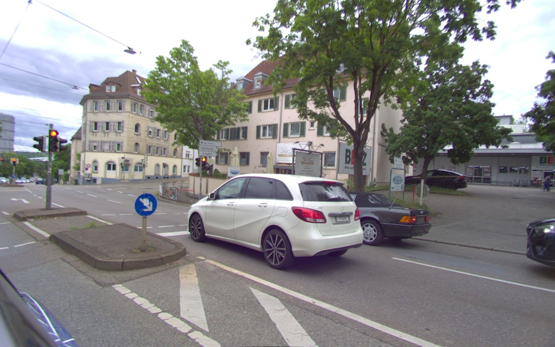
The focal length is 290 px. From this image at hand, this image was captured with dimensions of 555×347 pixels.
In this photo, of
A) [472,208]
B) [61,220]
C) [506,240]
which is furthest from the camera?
[472,208]

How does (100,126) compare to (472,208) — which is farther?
(100,126)

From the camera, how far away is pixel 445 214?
12.3 meters

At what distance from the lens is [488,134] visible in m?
19.4

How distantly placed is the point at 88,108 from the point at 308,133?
38.9 metres

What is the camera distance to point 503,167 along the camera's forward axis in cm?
4194

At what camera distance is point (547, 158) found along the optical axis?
123 feet

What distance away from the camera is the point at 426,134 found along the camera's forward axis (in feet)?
67.8

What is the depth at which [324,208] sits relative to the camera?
4.49 meters

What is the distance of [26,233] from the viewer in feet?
28.3

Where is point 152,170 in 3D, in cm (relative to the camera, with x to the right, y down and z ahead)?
(-2119, -29, 5063)

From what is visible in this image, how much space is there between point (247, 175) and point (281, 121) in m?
7.39

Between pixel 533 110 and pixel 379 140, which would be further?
pixel 379 140

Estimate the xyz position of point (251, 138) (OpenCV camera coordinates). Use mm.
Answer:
(-2454, -3808, 32909)

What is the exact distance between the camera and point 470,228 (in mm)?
9843

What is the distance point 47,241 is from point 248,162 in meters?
26.1

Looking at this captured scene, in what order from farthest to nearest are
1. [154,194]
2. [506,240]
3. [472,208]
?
1. [154,194]
2. [472,208]
3. [506,240]

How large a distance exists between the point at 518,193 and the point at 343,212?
27.5 metres

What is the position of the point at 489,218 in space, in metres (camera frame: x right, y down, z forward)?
(8.61, 1.76, 11.47)

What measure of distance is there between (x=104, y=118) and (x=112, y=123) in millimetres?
1729

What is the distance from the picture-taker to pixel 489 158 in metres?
43.0

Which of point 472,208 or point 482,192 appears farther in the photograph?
point 482,192

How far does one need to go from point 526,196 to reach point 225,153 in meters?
26.6
